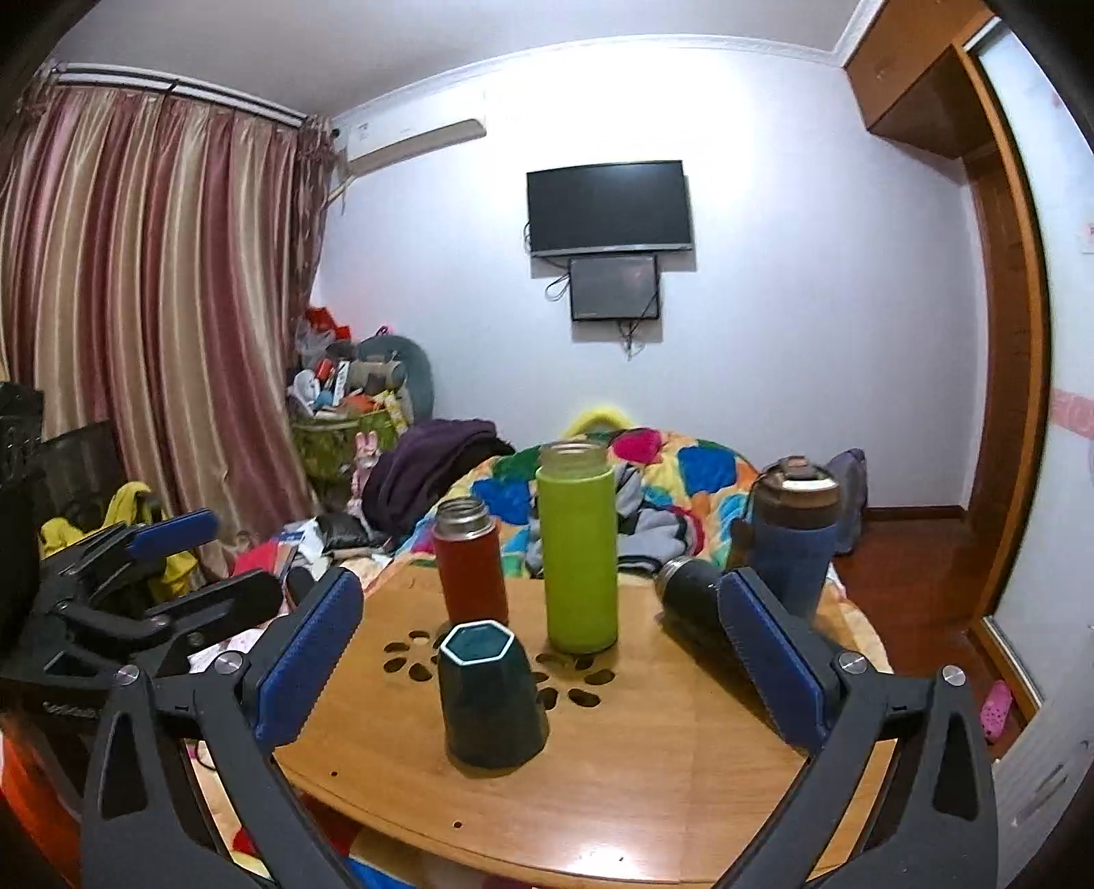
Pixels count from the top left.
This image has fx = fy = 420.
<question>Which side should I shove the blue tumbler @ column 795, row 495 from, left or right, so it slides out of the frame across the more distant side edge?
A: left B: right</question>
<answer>B</answer>
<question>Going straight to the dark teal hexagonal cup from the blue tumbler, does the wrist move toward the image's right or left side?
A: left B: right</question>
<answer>A</answer>
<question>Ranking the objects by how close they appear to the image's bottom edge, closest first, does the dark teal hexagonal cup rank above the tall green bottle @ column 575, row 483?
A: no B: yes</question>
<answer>B</answer>
